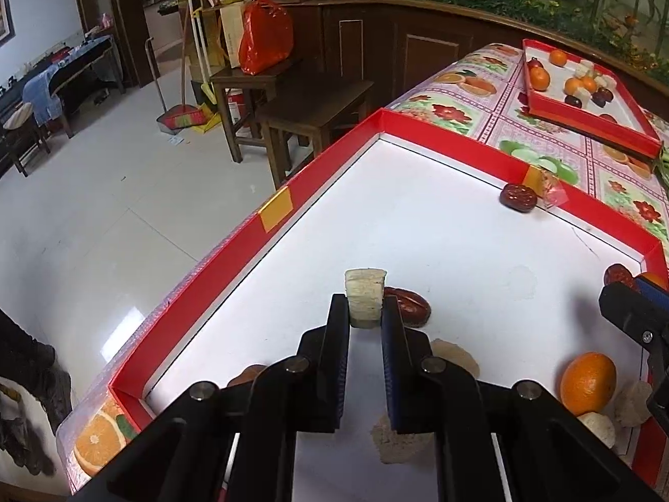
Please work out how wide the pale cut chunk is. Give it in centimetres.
Approximately 1.3 cm.
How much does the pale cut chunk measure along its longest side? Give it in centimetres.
Somewhere around 2.5 cm.
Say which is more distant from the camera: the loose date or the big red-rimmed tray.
The farther one is the big red-rimmed tray.
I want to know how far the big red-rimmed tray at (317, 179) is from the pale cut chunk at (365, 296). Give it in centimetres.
They're about 10.4 cm apart.
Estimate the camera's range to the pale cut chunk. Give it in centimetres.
The pale cut chunk sits about 11.7 cm away.
